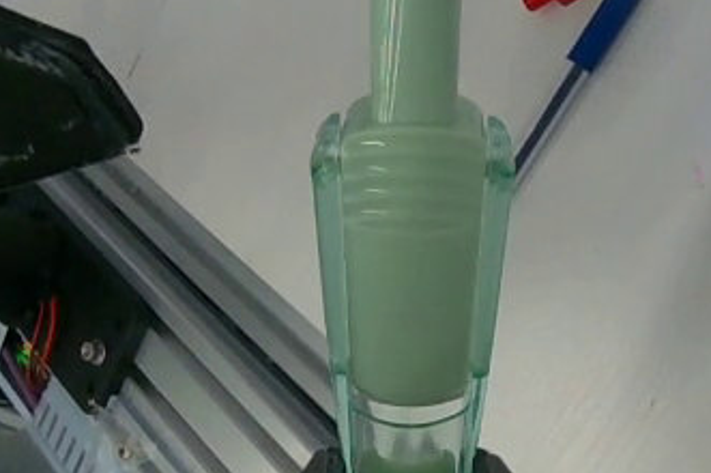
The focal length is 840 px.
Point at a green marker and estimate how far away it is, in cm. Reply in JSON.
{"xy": [415, 166], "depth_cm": 10.7}
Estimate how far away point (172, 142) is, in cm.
42.3
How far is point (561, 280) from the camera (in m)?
0.296
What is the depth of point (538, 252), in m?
0.301
